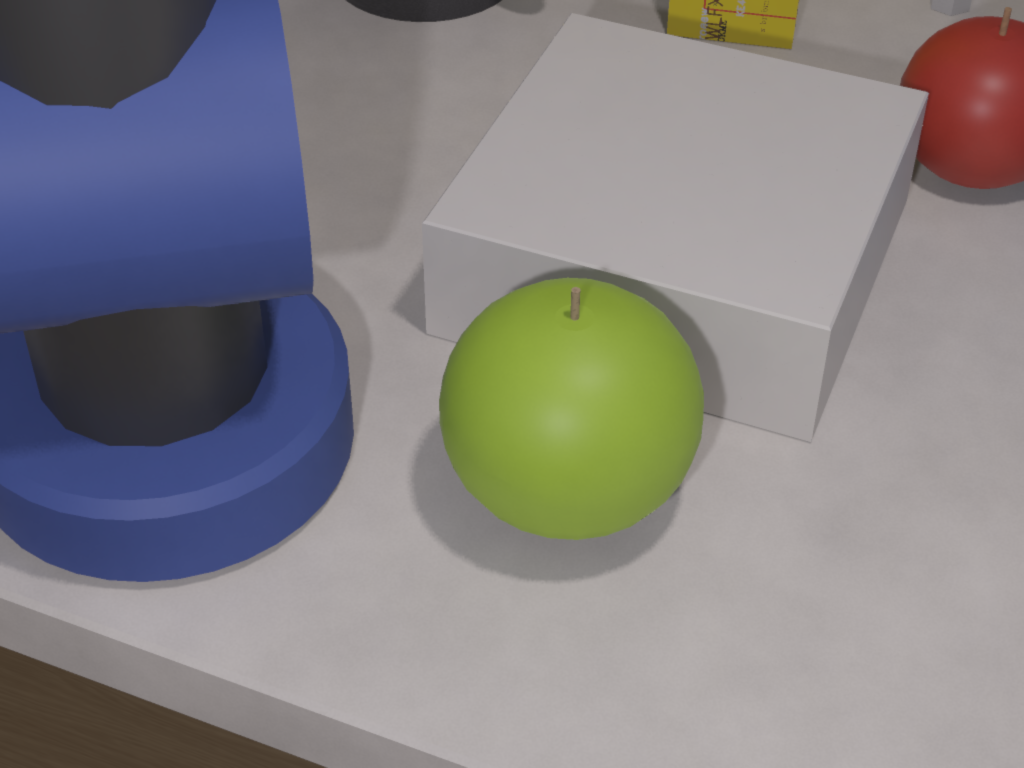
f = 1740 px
**Question:** Depth of the box at [688, 204] from the viewer?
(A) 229.0 centimetres (B) 143.4 centimetres (C) 56.2 centimetres (D) 89.8 centimetres
**Answer:** C

**Question:** distance from the box at [688, 204] to the point at [332, 390]?
(A) 13.2 centimetres (B) 7.0 centimetres (C) 3.8 centimetres
**Answer:** A

**Question:** Camera-to-point at [544, 379] range?
(A) 11.9 centimetres (B) 23.9 centimetres (C) 47.9 centimetres (D) 5.9 centimetres
**Answer:** C

**Question:** Which sits closer to the camera, the point at [332, 390] or the point at [261, 104], in this frame?
(A) the point at [332, 390] (B) the point at [261, 104]
**Answer:** B

